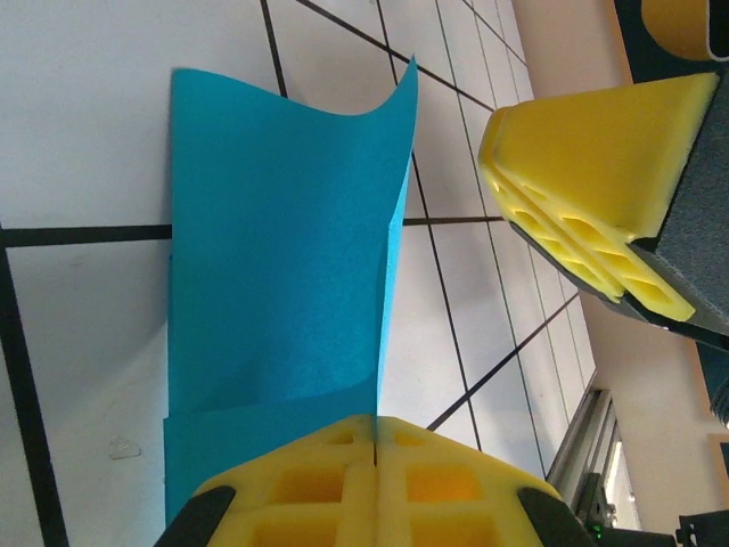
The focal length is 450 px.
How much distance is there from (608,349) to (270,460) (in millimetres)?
650

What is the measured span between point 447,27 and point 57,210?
33.4 cm

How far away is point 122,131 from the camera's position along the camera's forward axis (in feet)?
0.38

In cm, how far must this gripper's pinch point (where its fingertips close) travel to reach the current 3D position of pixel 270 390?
4.5

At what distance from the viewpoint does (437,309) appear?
0.798 feet

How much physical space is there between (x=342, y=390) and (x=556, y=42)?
2.129ft

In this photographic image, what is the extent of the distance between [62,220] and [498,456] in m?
0.26

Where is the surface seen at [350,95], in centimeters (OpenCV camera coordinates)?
(-0.6, -8.5, 21.2)

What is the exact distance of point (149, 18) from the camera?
130mm

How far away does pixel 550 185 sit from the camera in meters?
0.10

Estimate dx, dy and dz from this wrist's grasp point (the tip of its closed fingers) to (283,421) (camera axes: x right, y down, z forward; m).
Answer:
(-0.024, 0.007, 0.033)

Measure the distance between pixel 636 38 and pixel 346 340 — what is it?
0.64 meters

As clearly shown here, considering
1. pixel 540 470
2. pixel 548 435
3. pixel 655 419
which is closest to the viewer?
pixel 540 470

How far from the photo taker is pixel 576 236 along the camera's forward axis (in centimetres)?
10.6

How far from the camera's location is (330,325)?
0.452 ft

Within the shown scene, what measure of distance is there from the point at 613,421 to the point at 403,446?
2.115 ft

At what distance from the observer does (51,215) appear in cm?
9.9

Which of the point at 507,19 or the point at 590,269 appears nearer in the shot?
the point at 590,269

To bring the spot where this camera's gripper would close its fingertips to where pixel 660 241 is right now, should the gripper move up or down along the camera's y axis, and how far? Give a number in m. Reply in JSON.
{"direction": "up", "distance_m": 0.041}

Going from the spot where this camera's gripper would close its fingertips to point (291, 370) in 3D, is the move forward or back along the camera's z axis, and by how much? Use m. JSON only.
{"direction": "forward", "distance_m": 0.039}

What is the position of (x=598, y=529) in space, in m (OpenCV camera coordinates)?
(0.211, 0.226, 0.398)

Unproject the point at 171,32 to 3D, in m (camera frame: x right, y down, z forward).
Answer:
(-0.058, -0.074, 0.135)

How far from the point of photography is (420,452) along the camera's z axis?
0.07 meters

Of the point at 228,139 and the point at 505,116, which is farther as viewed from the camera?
the point at 228,139

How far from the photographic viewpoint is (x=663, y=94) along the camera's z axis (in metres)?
0.09

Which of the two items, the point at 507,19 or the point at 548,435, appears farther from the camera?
the point at 507,19

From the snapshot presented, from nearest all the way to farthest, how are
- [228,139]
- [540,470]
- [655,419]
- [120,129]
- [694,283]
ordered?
[694,283] < [120,129] < [228,139] < [540,470] < [655,419]
